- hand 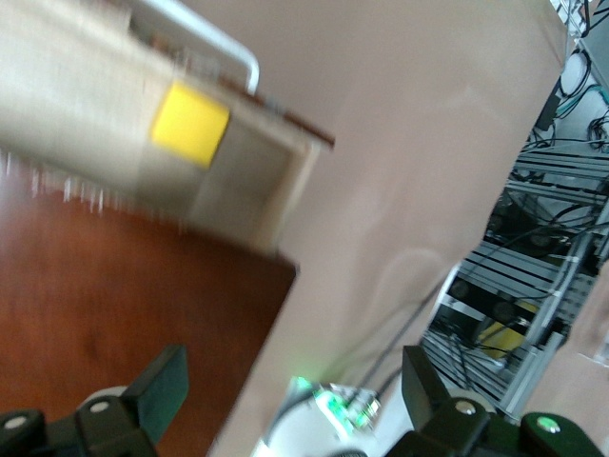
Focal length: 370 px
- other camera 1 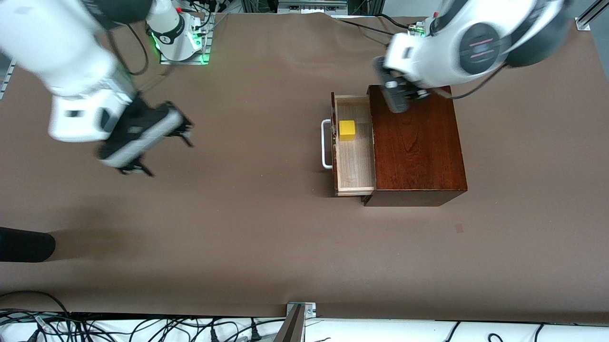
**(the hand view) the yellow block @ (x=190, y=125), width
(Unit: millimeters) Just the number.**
54

